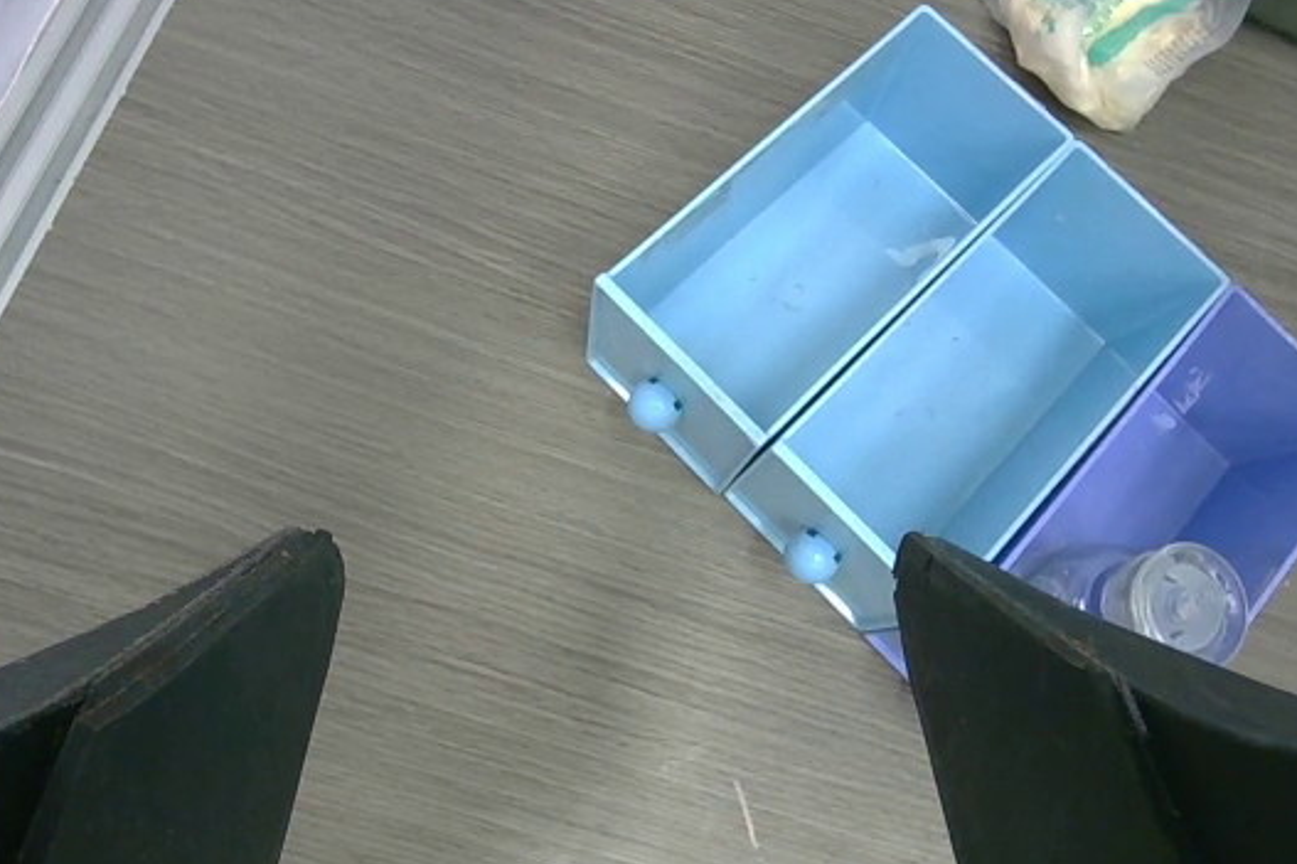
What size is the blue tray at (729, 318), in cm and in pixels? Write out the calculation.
Real size ≈ 18.3 cm
Opposite edges: (630, 412), (988, 60)
Apparent size = √((988 − 630)² + (412 − 60)²) = 502 px
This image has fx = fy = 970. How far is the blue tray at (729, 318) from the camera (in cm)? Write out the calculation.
Depth = focal length × real size / apparent size = 970 × 18.3 / 502 = 35.4 cm
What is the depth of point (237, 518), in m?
0.34
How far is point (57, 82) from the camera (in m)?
0.40
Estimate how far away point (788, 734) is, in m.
0.35
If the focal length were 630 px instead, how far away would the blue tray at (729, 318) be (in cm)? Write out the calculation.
Depth = focal length × real size / apparent size = 630 × 18.3 / 502 = 23.0 cm
